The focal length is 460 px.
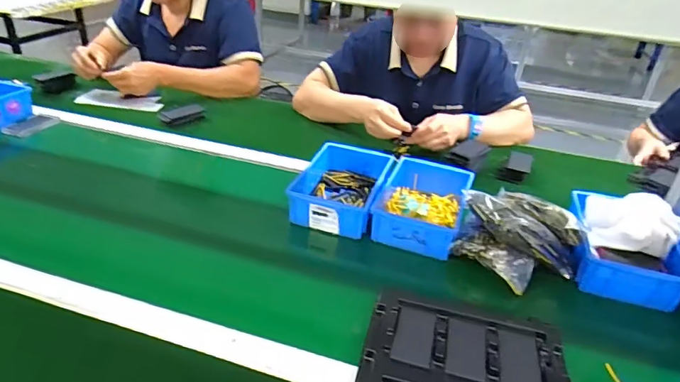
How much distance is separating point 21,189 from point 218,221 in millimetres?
470

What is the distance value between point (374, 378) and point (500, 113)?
788 millimetres

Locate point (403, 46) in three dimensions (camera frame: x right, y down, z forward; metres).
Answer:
(0.153, -0.348, 1.108)

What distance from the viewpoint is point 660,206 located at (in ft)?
2.279

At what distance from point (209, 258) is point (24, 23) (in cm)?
172.9

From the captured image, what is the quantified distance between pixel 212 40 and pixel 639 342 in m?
1.235

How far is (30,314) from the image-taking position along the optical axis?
0.563 meters

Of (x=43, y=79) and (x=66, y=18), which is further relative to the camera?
(x=66, y=18)

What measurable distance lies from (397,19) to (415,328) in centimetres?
77.5

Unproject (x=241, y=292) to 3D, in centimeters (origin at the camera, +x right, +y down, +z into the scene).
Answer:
(-28.5, 29.3, 133.0)

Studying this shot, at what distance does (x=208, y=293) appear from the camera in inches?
51.20

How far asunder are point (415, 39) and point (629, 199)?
1.950ft

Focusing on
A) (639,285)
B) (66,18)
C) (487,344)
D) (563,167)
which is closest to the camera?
(487,344)

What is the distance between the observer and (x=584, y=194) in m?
0.762

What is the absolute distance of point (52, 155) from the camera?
1.037m

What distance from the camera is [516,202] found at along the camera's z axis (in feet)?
2.351

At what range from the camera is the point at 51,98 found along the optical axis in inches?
47.94

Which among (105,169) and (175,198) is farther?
(175,198)

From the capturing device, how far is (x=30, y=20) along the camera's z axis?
220.0 cm

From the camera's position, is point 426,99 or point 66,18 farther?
point 66,18

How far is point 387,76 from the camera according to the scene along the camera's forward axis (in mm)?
1160

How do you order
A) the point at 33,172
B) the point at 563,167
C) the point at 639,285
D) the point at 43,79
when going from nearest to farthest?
the point at 639,285 → the point at 33,172 → the point at 563,167 → the point at 43,79

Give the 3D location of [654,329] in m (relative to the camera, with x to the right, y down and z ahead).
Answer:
(0.451, 0.199, 0.660)
